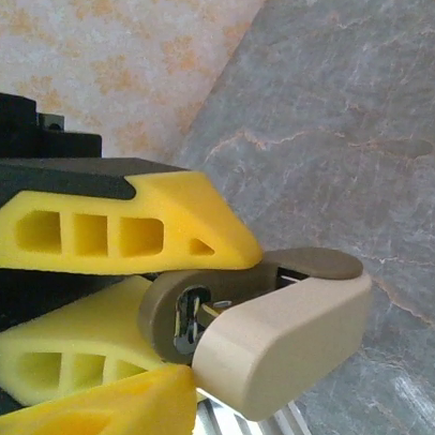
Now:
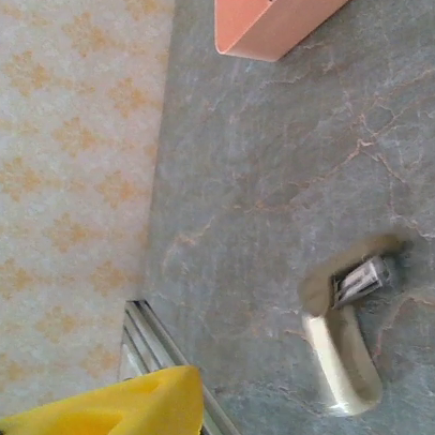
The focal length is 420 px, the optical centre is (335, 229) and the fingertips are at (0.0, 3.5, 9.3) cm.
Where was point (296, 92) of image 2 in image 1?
out of view
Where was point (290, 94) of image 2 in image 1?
out of view
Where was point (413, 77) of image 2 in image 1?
out of view
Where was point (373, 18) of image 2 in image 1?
out of view
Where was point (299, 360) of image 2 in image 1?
[369, 306]
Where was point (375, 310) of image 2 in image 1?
out of view
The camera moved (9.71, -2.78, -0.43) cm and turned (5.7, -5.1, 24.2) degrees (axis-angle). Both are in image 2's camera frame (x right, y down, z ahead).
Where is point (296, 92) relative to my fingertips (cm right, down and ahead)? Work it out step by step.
Same point in image 1: out of view, so can't triangulate
Estimated depth ≈ 30.7 cm
Right of the camera = (x − centre x) × depth ÷ focal length = (296 − 335) × 30.7 ÷ 420 = -2.9 cm
Down from the camera = (y − centre y) × depth ÷ focal length = (92 − 229) × 30.7 ÷ 420 = -10.0 cm
From the fingertips = (right, down, depth) − fingertips = (-2.9, -10.0, 30.7) − (0.0, 3.5, 9.3) = (-2.9, -13.5, 21.4) cm
Between the fingers? no
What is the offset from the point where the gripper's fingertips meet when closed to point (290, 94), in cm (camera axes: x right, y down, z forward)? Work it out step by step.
Same point in image 1: out of view, so can't triangulate
Estimated depth ≈ 31.2 cm
Right of the camera = (x − centre x) × depth ÷ focal length = (290 − 335) × 31.2 ÷ 420 = -3.3 cm
Down from the camera = (y − centre y) × depth ÷ focal length = (94 − 229) × 31.2 ÷ 420 = -10.0 cm
From the fingertips = (right, down, depth) − fingertips = (-3.3, -10.0, 31.2) − (0.0, 3.5, 9.3) = (-3.3, -13.5, 21.9) cm
Between the fingers? no
